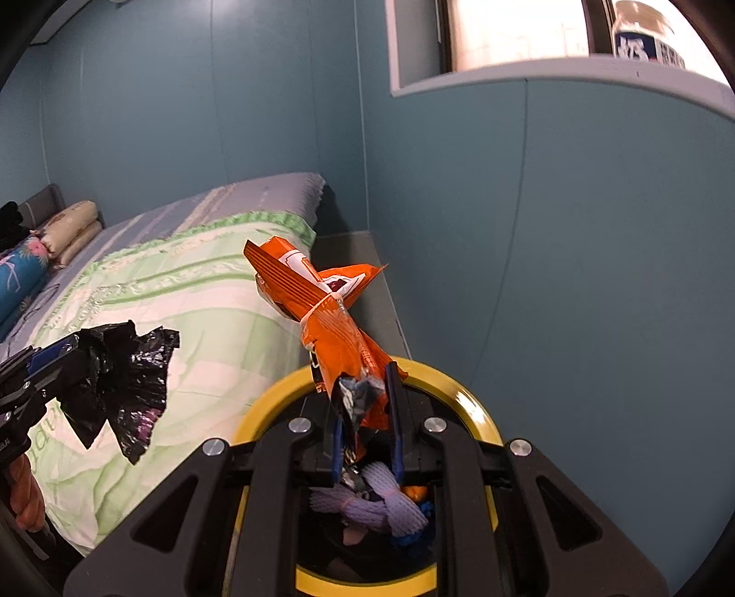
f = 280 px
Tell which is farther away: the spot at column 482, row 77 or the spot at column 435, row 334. spot at column 435, row 334
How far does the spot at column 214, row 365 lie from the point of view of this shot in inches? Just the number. 13.8
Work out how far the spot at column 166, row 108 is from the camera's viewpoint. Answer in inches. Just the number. 44.3
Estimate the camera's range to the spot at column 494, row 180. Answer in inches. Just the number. 12.7
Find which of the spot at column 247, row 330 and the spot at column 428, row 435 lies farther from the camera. spot at column 247, row 330
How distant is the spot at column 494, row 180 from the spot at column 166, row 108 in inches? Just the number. 76.6
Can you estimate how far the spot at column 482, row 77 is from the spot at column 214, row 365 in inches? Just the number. 21.6
